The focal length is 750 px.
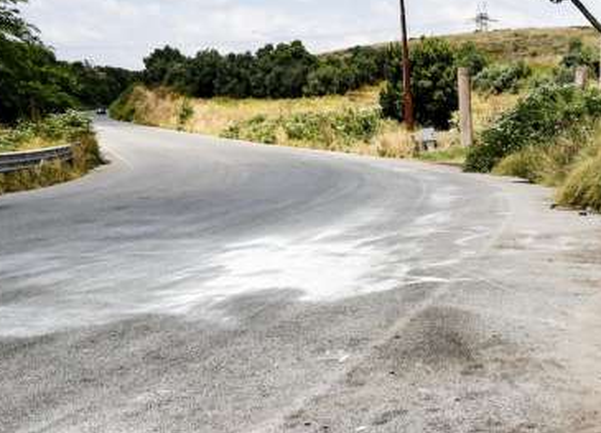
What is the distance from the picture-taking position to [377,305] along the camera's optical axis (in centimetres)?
605

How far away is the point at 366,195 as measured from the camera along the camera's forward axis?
15.6m

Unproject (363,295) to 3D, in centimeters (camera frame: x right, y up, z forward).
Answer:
(54, -68, 641)

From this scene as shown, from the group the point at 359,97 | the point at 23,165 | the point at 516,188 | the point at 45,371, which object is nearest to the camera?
the point at 45,371

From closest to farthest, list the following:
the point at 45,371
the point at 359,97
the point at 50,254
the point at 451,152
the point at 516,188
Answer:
1. the point at 45,371
2. the point at 50,254
3. the point at 516,188
4. the point at 451,152
5. the point at 359,97

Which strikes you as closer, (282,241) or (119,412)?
(119,412)

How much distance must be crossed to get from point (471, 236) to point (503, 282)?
2779mm

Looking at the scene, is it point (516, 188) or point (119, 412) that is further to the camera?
point (516, 188)

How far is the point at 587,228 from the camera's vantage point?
9689 millimetres

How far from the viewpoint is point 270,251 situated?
8.82 metres

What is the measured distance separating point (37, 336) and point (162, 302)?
1.14 m

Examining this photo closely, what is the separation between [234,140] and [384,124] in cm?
926

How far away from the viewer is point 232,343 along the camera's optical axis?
17.1ft

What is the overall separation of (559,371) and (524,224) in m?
6.20

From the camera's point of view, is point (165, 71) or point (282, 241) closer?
point (282, 241)

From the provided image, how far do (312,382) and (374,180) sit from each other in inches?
608

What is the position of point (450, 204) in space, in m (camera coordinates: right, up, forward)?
(2.64, 0.21, 13.10)

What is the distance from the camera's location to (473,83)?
61.2 metres

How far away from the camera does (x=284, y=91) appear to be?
222 ft

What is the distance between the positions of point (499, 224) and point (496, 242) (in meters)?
1.59

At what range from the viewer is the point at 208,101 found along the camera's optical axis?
71329 mm

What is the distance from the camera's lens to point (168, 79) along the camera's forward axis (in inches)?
3100

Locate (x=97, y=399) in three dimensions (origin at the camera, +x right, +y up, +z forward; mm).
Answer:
(-1103, -1020, 4304)
